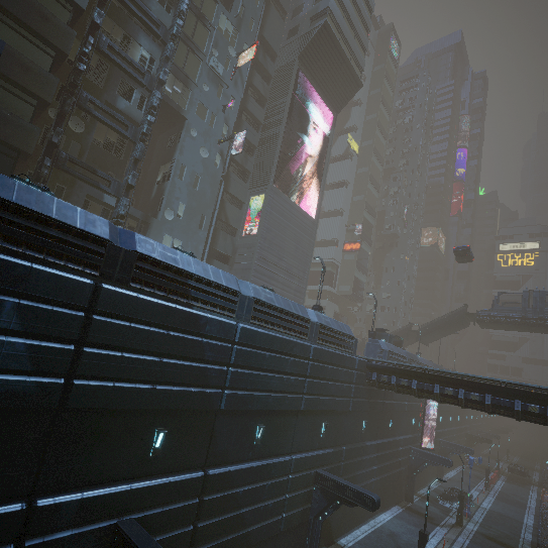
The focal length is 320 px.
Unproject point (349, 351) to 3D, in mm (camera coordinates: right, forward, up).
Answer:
(5261, 22433, -5486)

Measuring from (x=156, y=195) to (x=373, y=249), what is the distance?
61.0 meters

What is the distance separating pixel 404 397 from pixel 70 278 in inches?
1176

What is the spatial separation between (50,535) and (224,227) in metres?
27.1

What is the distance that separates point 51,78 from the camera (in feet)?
55.5

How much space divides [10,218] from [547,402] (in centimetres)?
2438

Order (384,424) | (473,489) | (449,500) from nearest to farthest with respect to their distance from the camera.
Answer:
1. (384,424)
2. (449,500)
3. (473,489)

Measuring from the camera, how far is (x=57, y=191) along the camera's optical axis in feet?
64.3

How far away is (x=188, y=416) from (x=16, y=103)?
1724 centimetres

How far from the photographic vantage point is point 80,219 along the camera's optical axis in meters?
9.66

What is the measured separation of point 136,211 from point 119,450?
17682 mm

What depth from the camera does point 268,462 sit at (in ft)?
49.4

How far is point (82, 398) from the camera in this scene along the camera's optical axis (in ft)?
28.9

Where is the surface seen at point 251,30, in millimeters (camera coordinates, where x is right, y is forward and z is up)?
(-2235, 33265, 23810)

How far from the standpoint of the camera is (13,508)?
24.7 feet

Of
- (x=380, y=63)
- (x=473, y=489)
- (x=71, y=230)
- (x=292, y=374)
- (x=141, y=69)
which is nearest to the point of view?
(x=71, y=230)

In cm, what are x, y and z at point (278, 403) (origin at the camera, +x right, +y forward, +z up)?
(20, 1562, -643)

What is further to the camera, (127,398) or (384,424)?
(384,424)

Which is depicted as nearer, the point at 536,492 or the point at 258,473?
the point at 258,473

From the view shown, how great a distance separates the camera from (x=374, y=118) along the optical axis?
67.5 metres

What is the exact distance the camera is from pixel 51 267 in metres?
8.74

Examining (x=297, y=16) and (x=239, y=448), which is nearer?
(x=239, y=448)

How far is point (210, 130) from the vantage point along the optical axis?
28.8m
